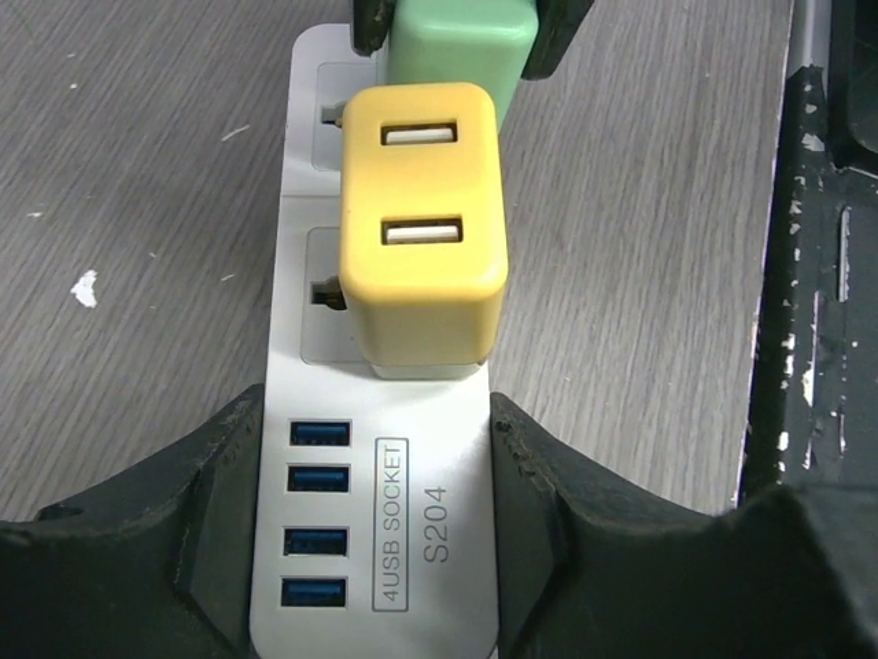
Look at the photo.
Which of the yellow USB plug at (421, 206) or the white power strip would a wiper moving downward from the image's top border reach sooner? the yellow USB plug
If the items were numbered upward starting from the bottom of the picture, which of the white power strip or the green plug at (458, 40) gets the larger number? the green plug
